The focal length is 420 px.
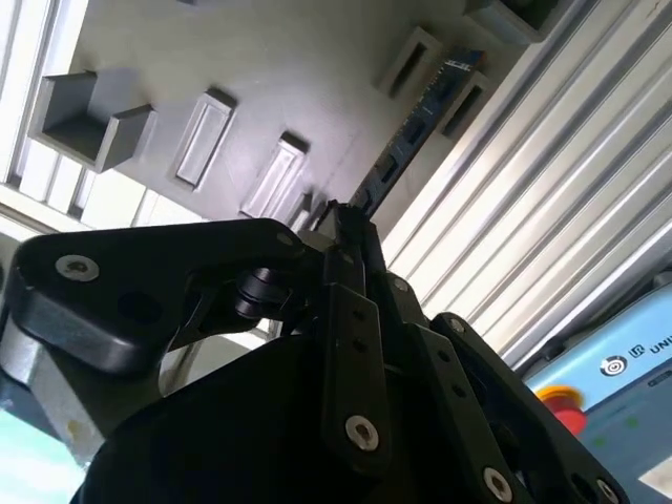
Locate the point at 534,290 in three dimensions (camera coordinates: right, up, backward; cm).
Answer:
(14.2, -2.8, -29.4)

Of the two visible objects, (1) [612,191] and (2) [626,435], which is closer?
(1) [612,191]

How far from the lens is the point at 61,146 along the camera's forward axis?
21.0 centimetres

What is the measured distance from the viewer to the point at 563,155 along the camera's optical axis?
25.0 centimetres

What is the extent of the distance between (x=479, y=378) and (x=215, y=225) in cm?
7.4

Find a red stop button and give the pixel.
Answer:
(555, 403)

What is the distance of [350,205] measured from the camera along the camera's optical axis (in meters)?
0.165

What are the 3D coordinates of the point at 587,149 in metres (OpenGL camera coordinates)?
(0.152, 0.061, -0.248)

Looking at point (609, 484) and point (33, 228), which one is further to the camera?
point (33, 228)

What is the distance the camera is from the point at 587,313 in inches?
11.86

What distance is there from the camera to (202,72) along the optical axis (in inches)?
8.91

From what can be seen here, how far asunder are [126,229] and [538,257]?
269mm

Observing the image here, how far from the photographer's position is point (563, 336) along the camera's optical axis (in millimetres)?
310

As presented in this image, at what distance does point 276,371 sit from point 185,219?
220mm

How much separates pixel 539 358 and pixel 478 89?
0.215 metres

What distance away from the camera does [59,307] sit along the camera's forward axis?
0.064 metres

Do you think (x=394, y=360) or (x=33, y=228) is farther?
(x=33, y=228)

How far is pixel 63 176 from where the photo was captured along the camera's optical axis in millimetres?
263
